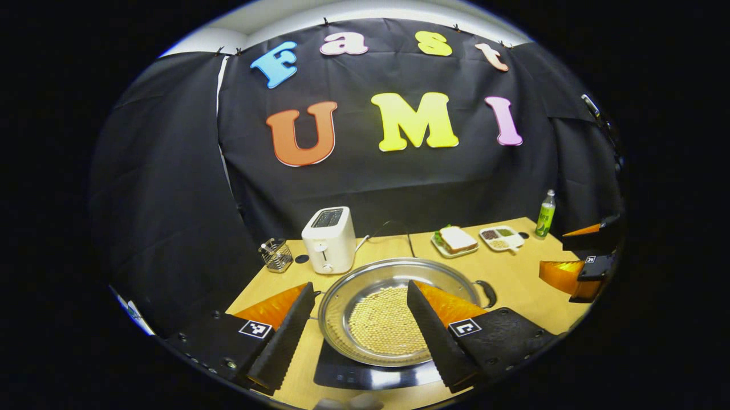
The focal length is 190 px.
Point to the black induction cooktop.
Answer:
[365,377]

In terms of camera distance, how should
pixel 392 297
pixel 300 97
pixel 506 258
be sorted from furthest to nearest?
pixel 300 97, pixel 506 258, pixel 392 297

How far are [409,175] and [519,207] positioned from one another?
65.8cm

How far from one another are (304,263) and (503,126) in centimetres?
106.4

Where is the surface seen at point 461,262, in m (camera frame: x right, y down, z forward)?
(0.286, 0.182, 0.465)

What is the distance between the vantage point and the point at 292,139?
638 mm

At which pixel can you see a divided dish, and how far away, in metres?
(500, 237), 0.502 metres

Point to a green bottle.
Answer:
(545,214)

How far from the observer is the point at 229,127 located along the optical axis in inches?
23.28

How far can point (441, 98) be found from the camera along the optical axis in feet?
1.945

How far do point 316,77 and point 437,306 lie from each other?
34.43 inches

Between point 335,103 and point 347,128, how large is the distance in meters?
0.136

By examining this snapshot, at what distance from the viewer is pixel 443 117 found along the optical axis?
622 mm

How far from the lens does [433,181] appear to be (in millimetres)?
694

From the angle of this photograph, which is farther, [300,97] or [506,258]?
[300,97]

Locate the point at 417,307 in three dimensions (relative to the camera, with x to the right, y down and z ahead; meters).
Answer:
(0.037, 0.080, 0.108)

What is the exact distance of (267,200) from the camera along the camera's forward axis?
70.7cm

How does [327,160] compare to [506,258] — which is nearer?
[506,258]

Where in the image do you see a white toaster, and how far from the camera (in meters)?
(329, 239), 0.439 meters

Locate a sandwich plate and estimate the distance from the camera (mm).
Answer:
[455,240], 527 mm

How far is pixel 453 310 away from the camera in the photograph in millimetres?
85

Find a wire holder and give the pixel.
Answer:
(276, 254)

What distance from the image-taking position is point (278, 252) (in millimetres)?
485
